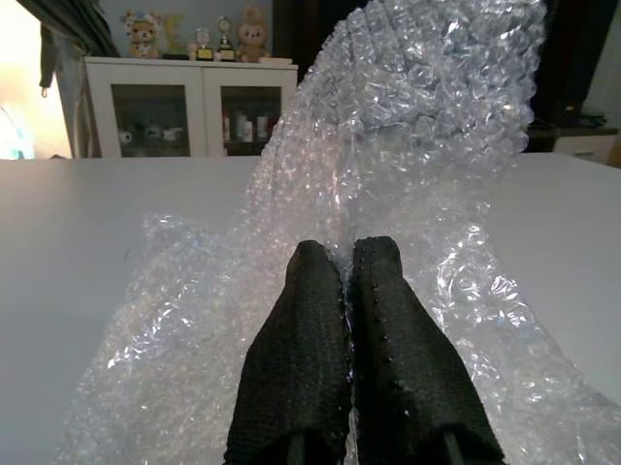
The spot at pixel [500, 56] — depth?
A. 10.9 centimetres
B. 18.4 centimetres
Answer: A
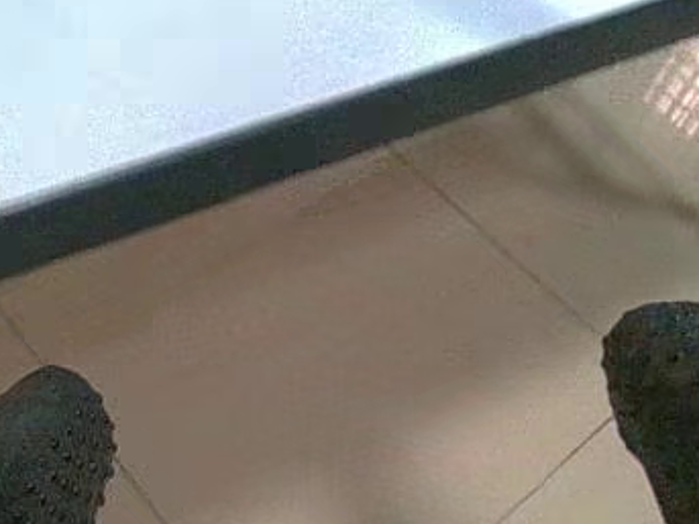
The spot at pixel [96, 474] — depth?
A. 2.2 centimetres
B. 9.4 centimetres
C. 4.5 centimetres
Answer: B
